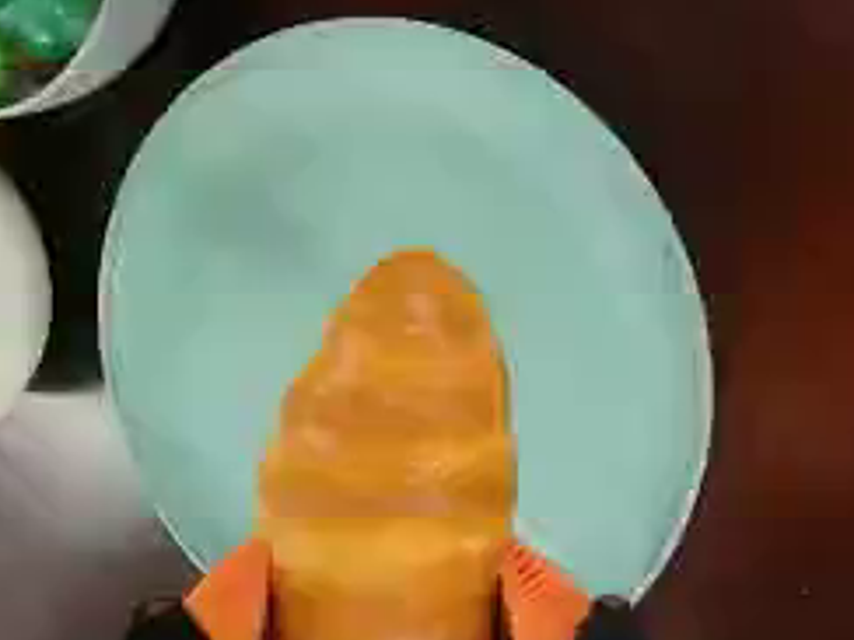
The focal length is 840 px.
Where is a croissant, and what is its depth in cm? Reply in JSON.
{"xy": [386, 484], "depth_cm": 16.3}
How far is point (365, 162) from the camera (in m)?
0.301
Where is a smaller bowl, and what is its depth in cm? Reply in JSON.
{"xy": [5, 250], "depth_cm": 34.4}
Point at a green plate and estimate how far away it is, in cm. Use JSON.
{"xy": [330, 145], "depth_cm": 30.4}
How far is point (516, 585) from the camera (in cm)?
17.1
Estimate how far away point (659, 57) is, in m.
0.256
